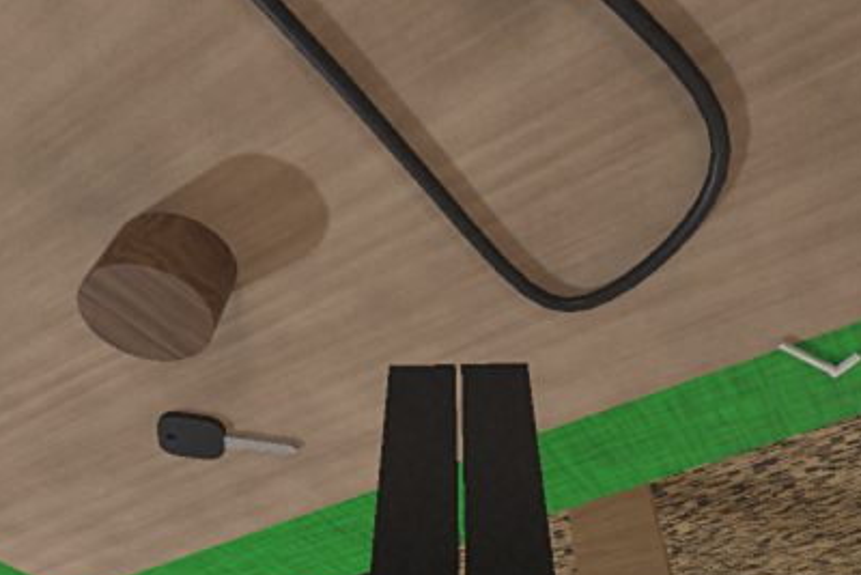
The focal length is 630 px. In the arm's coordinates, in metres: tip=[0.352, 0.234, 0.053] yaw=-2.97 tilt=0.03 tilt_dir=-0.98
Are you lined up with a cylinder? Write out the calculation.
Cylinder: at (160, 287)
Spot straight below the gripper: (458, 153)
Offset right in the image ~ -0.088 m
Offset up in the image ~ -0.028 m
Image right, in the arm's axes = (cos(yaw), sin(yaw)) = (cos(-2.97), sin(-2.97)) = (-0.985, -0.171)
Image up, in the arm's axes = (-sin(yaw), cos(yaw)) = (0.171, -0.985)
Move = offset right * image right + offset up * image up = -0.088 * (-0.985, -0.171) + (-0.028) * (0.171, -0.985) = (0.082, 0.043) m
Goal = tip + move = (0.352, 0.234) + (0.082, 0.043) = (0.434, 0.277) m
Length of the move = sqrt(0.082**2 + 0.043**2) = 0.093 m
Lined up (within 0.02 m)? 0.093 >= 0.02, so no
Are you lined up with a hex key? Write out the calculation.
Hex key: at (821, 362)
Spot straight below the gripper: (458, 153)
Offset right in the image ~ 0.138 m
Offset up in the image ~ -0.089 m
Image right, in the arm's axes = (cos(yaw), sin(yaw)) = (cos(-2.97), sin(-2.97)) = (-0.985, -0.171)
Image up, in the arm's axes = (-sin(yaw), cos(yaw)) = (0.171, -0.985)
Move = offset right * image right + offset up * image up = 0.138 * (-0.985, -0.171) + (-0.089) * (0.171, -0.985) = (-0.151, 0.064) m
Goal = tip + move = (0.352, 0.234) + (-0.151, 0.064) = (0.201, 0.298) m
Length of the move = sqrt((-0.151)**2 + 0.064**2) = 0.164 m
Lined up (within 0.02 m)? 0.164 >= 0.02, so no
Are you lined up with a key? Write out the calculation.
Key: at (209, 438)
Spot straight below the gripper: (458, 153)
Offset right in the image ~ -0.108 m
Offset up in the image ~ -0.131 m
Image right, in the arm's axes = (cos(yaw), sin(yaw)) = (cos(-2.97), sin(-2.97)) = (-0.985, -0.171)
Image up, in the arm's axes = (-sin(yaw), cos(yaw)) = (0.171, -0.985)
Move = offset right * image right + offset up * image up = -0.108 * (-0.985, -0.171) + (-0.131) * (0.171, -0.985) = (0.084, 0.148) m
Goal = tip + move = (0.352, 0.234) + (0.084, 0.148) = (0.436, 0.382) m
Length of the move = sqrt(0.084**2 + 0.148**2) = 0.170 m
Lined up (within 0.02 m)? 0.170 >= 0.02, so no
